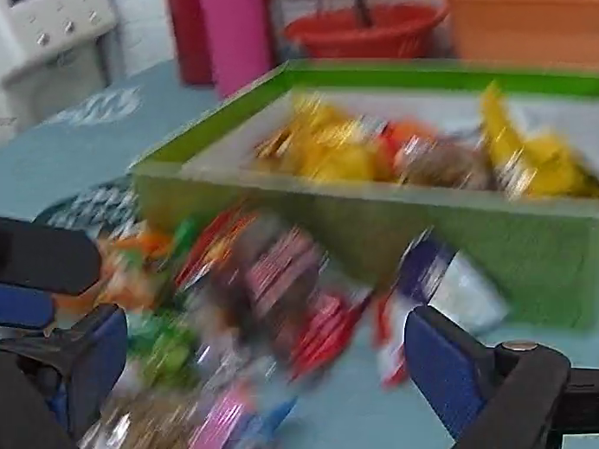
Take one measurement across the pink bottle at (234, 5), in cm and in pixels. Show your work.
Physical size: about 6.3 cm
Opposite edges: (202, 11), (263, 1)
Size in pixels = sqrt((263 - 202)^2 + (11 - 1)^2) = 62 px
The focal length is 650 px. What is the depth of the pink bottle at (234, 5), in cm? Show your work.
Depth = focal length * physical size / size in pixels = 650 * 6.3 / 62 = 66.0 cm
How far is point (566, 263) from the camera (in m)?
0.255
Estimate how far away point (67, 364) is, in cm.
9.2
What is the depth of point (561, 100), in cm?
41.5
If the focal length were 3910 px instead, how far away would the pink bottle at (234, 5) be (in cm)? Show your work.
Depth = focal length * physical size / size in pixels = 3910 * 6.3 / 62 = 397.3 cm
